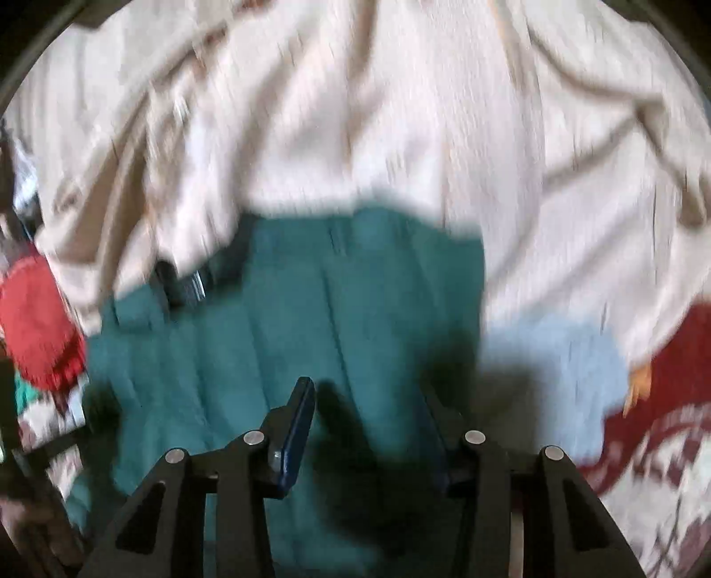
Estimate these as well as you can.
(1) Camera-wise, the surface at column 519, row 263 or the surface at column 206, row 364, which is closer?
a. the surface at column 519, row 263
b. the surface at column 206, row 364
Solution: b.
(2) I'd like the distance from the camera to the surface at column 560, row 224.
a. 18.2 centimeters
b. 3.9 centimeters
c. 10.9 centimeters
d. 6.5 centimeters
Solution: a.
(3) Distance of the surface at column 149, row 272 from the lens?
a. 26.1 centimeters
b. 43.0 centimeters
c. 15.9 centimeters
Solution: a.
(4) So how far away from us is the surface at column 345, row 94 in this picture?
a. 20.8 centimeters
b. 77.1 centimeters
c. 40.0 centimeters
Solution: a.
